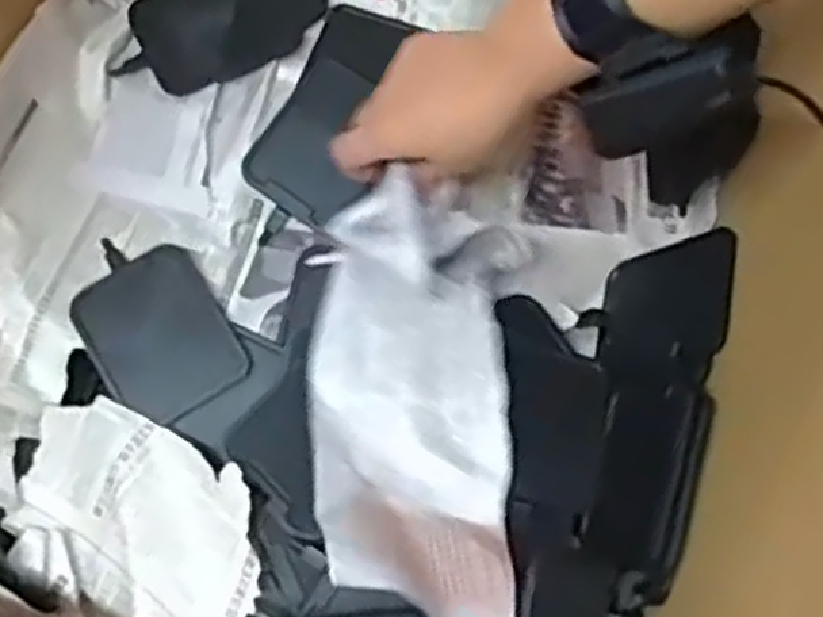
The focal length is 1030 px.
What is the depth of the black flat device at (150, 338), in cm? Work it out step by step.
Edges: (111, 255), (213, 404)
True size ≈ 11.0 cm
Size in pixels = sqrt((213 - 111)^2 + (404 - 255)^2) = 181 px
Distance from the camera = focal length * true size / size in pixels = 1030 * 11.0 / 181 = 62.6 cm
